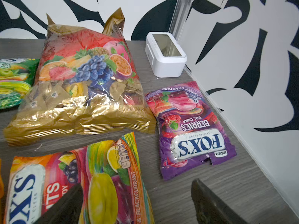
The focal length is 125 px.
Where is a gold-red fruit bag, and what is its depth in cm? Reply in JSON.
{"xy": [86, 81], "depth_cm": 18.2}
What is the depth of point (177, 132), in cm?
18.3
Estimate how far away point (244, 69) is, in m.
0.27
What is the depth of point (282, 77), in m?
0.22
